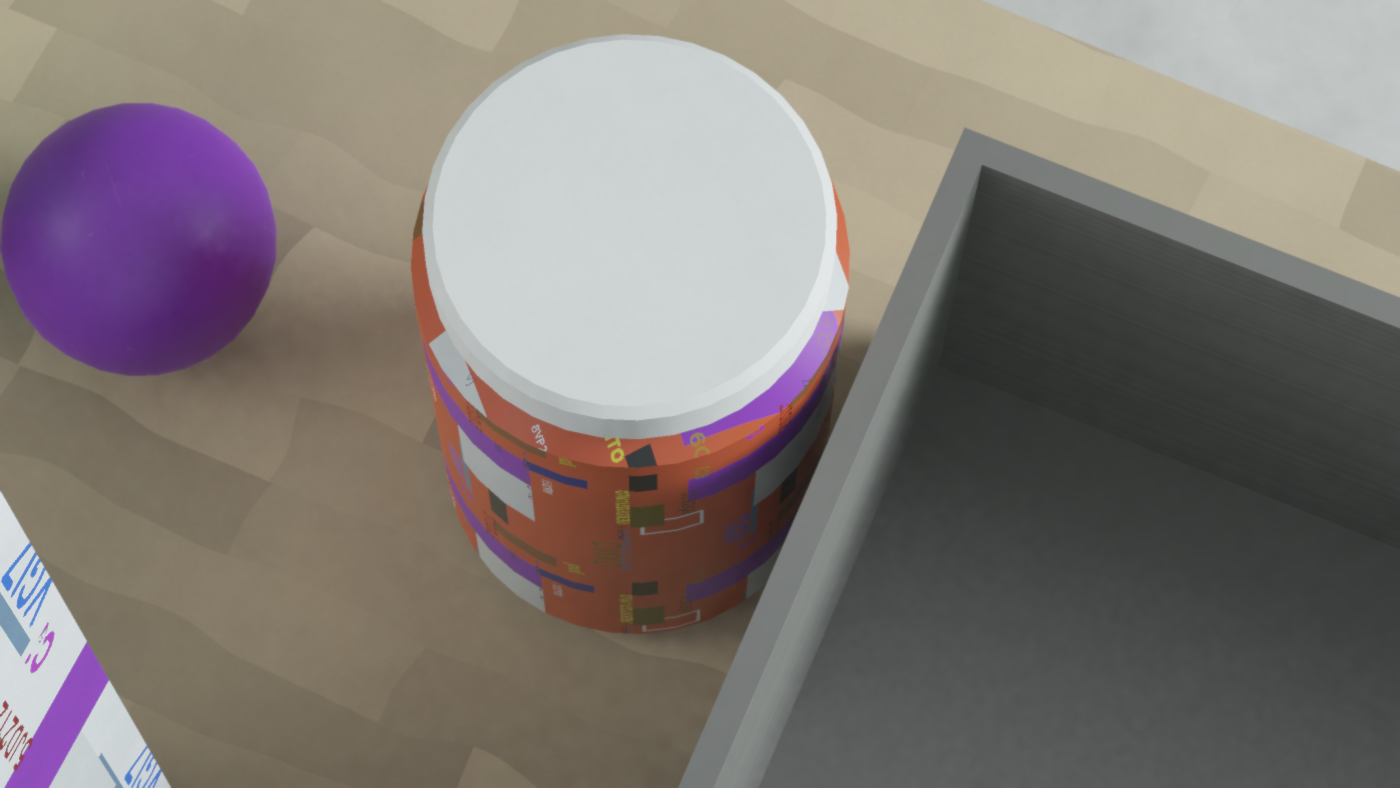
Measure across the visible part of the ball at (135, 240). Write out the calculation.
Real size ≈ 5.8 cm
Endpoints: (17, 300), (261, 178)
Apparent size = √((261 − 17)² + (300 − 178)²) = 273 px
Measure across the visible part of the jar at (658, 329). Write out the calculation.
Real size ≈ 8.1 cm
Endpoints: (426, 365), (846, 301)
Apparent size = √((846 − 426)² + (365 − 301)²) = 425 px
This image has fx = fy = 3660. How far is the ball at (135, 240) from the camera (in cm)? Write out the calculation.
Depth = focal length × real size ÷ apparent size = 3660 × 5.8 ÷ 273 = 77.8 cm
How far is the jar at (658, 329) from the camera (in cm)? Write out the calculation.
Depth = focal length × real size ÷ apparent size = 3660 × 8.1 ÷ 425 = 69.8 cm
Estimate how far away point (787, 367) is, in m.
0.679
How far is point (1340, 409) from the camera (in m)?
0.744
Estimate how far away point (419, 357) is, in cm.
81.9
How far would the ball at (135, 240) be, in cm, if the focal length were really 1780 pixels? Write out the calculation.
Depth = focal length × real size ÷ apparent size = 1780 × 5.8 ÷ 273 = 37.8 cm
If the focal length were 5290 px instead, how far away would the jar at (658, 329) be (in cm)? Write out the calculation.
Depth = focal length × real size ÷ apparent size = 5290 × 8.1 ÷ 425 = 100.8 cm
